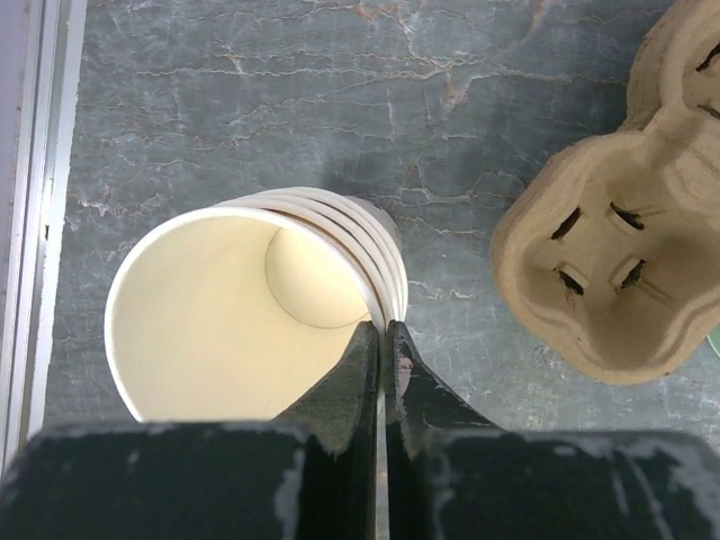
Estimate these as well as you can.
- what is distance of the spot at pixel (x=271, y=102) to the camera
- 31.3 cm
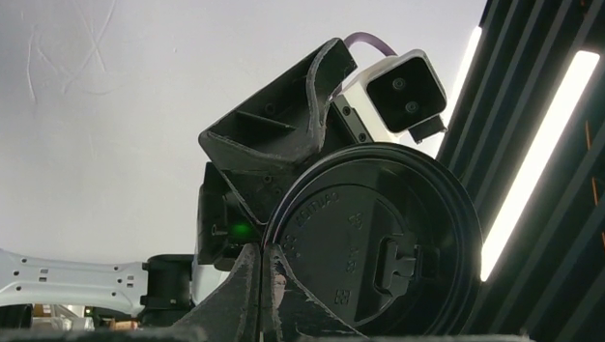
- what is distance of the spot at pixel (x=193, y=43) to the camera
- 71.2 cm
